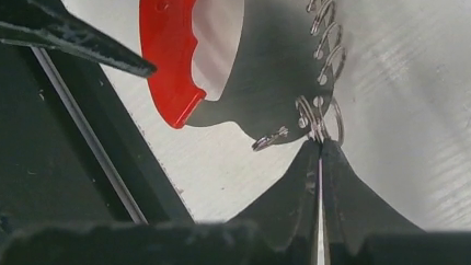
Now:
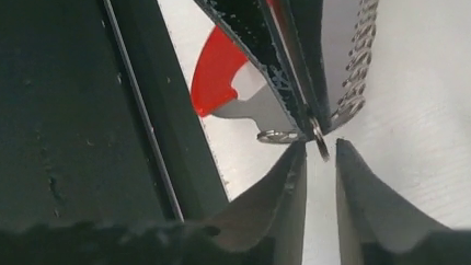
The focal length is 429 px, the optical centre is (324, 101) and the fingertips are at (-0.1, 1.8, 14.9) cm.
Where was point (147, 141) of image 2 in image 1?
[92, 159]
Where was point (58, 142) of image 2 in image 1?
out of view
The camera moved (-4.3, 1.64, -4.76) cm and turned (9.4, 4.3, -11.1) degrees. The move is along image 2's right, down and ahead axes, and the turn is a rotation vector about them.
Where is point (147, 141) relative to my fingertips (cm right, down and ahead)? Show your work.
Same point in image 1: (92, 159)
Lens distortion: small
Corrected for the turn = (92, 159) rotated by (-9.4, -4.3, 11.1) degrees = (27, 184)
Parallax in x = 27 - 147 = -120 px
Pixels from centre = 27 - 324 = -297 px
Depth = (focal length * move right - pixels from centre * move ahead) / parallax = (429 * (-4.3) - (-297) * (-4.76)) / (-120) = (-1844.7 - 1413.72) / (-120) = -3258.42 / (-120) = 27.2 cm
Right of the camera = (x - centre x) * depth / focal length = (147 - 324) * 27.2 / 429 = -11.2 cm
Down from the camera = (y - centre y) * depth / focal length = (141 - 101) * 27.2 / 429 = 2.5 cm
From the fingertips = (right, down, depth) - fingertips = (-11.2, 2.5, 27.2) - (-0.1, 1.8, 14.9) = (-11.1, 0.7, 12.3) cm
If I closed now, would that point be between the fingertips? no
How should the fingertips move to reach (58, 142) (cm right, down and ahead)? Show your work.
Same point in image 1: out of view, so can't triangulate
Depth by eye ≈ 26.1 cm
Right of the camera ≈ -16.4 cm
Down from the camera ≈ 2.6 cm
From the fingertips = (right, down, depth) - fingertips = (-16.4, 2.6, 26.1) - (-0.1, 1.8, 14.9) = (-16.3, 0.8, 11.2) cm
If I closed now, would that point be between the fingertips? no
